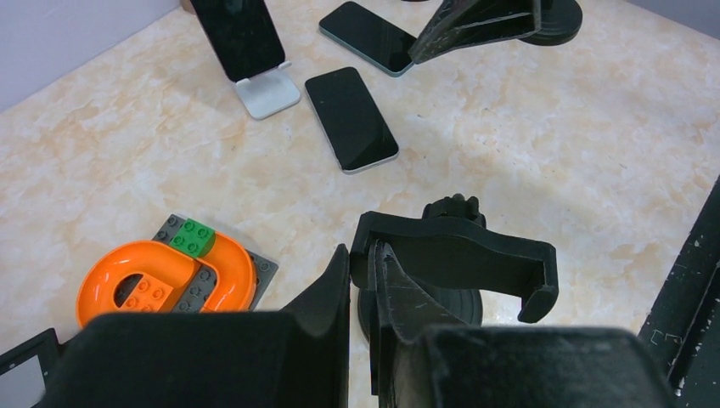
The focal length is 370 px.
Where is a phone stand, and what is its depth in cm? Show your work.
Location: (268, 93)
Edges: (243, 103), (292, 82)
Size in pixels = sqrt((292 - 243)^2 + (103 - 82)^2) = 53 px
Real size: about 6.6 cm
Depth = focal length * real size / size in pixels = 370 * 6.6 / 53 = 46.1 cm
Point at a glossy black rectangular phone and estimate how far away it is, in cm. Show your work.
Location: (236, 20)
Edges: (211, 42), (270, 18)
Size in pixels = sqrt((270 - 211)^2 + (42 - 18)^2) = 64 px
Real size: about 6.9 cm
Depth = focal length * real size / size in pixels = 370 * 6.9 / 64 = 39.9 cm
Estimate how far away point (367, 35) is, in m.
0.502
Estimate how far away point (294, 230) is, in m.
0.378
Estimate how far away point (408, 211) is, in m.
0.387
